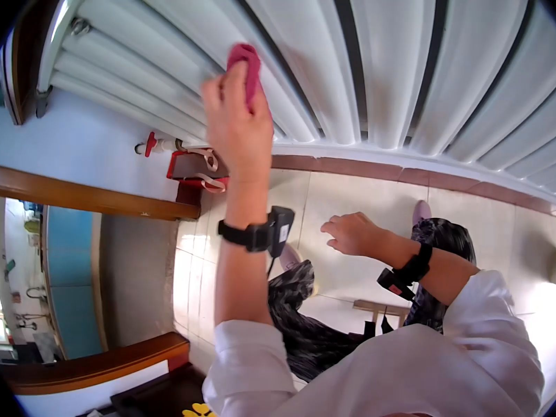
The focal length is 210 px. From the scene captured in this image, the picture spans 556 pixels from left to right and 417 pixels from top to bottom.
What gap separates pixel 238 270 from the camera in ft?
0.834

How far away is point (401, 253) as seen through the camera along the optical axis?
0.912 ft

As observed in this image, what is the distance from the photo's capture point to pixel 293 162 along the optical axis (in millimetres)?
922

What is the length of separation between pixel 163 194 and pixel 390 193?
985mm

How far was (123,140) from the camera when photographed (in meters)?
0.679

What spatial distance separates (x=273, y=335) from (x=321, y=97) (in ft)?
1.109

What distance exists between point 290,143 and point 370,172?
1.368 ft

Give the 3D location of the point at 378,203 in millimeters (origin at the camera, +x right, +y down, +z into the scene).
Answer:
(378, -18, 750)

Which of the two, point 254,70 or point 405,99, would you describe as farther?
point 405,99

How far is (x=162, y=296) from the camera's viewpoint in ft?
3.912

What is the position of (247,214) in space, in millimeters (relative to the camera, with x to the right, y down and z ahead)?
(-35, 7, 247)

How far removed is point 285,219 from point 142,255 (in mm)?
1477

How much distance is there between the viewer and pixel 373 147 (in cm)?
38.1

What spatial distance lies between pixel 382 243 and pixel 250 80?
0.281m

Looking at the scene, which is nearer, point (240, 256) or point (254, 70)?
point (254, 70)

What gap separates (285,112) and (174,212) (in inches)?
34.78

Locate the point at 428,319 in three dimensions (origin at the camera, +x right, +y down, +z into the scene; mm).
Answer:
(296, 221, 304)

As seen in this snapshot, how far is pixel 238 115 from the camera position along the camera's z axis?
0.612 feet

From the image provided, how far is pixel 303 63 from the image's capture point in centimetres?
19.9

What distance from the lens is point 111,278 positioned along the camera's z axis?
158.8 centimetres
